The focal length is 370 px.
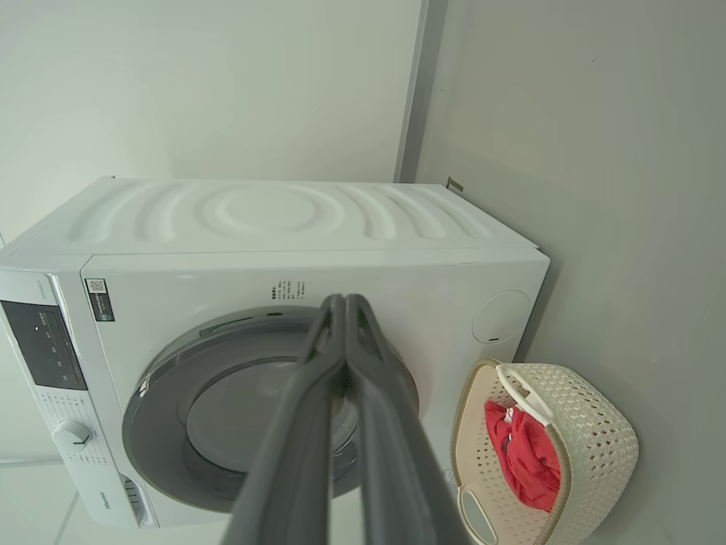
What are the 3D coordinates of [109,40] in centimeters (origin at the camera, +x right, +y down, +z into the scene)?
(-59.2, -54.4, 82.2)

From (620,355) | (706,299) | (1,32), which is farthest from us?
(1,32)

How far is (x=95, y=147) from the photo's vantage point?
3.130 feet

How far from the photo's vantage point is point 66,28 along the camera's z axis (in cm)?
78.7

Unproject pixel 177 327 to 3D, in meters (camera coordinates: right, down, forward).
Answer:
(-0.268, 0.078, 0.500)

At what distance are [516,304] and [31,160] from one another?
126.7cm

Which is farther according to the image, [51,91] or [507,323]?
[51,91]

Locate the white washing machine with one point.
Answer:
[271,219]

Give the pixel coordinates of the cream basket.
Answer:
(593,446)

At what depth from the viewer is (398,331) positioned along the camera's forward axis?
1.885ft

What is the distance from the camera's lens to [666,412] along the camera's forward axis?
458mm

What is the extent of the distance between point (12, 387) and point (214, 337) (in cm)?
140.9

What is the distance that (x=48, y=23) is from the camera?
0.776m

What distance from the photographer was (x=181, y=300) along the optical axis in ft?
1.593

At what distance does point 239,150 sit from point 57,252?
2.093 feet

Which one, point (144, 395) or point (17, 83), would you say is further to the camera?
point (17, 83)

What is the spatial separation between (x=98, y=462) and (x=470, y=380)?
652 mm

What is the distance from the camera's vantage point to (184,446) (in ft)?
1.868

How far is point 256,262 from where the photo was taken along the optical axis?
0.455m
